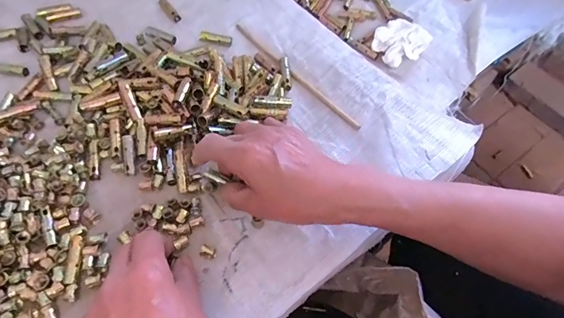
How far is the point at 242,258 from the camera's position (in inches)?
12.62

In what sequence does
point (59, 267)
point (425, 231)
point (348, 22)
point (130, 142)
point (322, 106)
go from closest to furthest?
point (425, 231), point (59, 267), point (130, 142), point (322, 106), point (348, 22)

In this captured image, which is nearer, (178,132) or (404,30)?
(178,132)

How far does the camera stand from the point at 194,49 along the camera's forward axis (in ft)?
1.49

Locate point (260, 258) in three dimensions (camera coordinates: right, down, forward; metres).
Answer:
(-0.019, 0.088, 0.323)

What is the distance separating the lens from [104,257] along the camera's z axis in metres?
0.32

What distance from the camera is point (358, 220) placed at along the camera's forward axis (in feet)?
0.95

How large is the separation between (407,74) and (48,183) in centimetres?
42.2

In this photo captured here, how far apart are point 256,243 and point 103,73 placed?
9.91 inches

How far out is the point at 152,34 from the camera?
1.527ft

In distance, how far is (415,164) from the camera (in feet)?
1.21

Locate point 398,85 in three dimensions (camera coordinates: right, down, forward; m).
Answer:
(0.139, -0.088, 0.440)

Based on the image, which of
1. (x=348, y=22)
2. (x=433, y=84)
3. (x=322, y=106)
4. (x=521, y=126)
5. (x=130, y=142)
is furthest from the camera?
(x=521, y=126)

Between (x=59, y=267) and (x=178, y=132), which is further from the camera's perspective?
(x=178, y=132)

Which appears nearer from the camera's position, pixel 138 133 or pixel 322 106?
pixel 138 133

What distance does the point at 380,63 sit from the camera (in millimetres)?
475

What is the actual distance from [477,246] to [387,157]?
0.417 feet

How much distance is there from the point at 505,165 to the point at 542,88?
0.955 ft

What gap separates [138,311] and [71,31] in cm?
36.9

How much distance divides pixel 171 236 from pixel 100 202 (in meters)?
0.08

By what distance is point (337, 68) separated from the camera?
0.43 meters

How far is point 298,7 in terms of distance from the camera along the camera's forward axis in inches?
20.13

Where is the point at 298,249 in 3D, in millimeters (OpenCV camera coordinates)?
(15, 82, 333)
